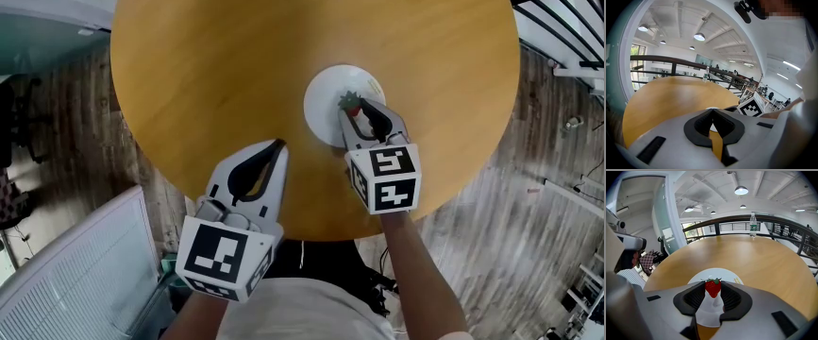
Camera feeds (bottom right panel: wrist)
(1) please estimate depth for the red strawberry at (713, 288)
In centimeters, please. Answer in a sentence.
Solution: Along the camera's viewing axis, the red strawberry at (713, 288) is 10.2 cm out.
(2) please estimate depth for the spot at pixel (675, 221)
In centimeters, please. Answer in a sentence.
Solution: Along the camera's viewing axis, the spot at pixel (675, 221) is 84.2 cm out.
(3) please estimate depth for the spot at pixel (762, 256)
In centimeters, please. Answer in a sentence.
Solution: Along the camera's viewing axis, the spot at pixel (762, 256) is 18.4 cm out.
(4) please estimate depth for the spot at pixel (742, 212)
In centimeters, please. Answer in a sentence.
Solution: Along the camera's viewing axis, the spot at pixel (742, 212) is 457.0 cm out.
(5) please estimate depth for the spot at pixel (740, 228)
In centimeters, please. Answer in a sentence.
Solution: Along the camera's viewing axis, the spot at pixel (740, 228) is 566.4 cm out.
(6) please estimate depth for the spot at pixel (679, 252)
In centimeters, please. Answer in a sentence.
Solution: Along the camera's viewing axis, the spot at pixel (679, 252) is 43.1 cm out.
